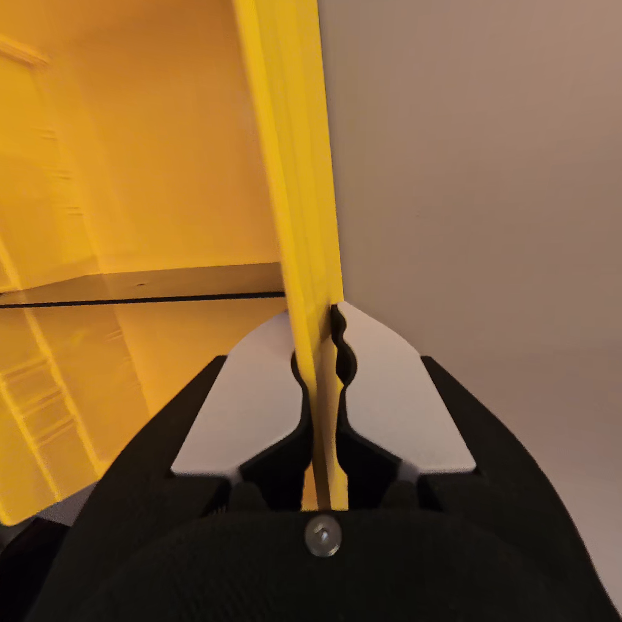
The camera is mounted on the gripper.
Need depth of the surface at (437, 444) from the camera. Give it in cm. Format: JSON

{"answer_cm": 6.6}

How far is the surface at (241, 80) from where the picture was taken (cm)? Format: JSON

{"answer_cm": 16.0}

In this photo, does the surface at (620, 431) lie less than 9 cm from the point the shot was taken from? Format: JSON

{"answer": false}

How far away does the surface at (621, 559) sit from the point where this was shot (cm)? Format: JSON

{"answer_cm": 17.6}

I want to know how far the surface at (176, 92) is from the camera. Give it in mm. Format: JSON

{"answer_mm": 171}

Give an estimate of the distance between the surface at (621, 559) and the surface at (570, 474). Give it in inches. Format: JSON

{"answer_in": 2.9}

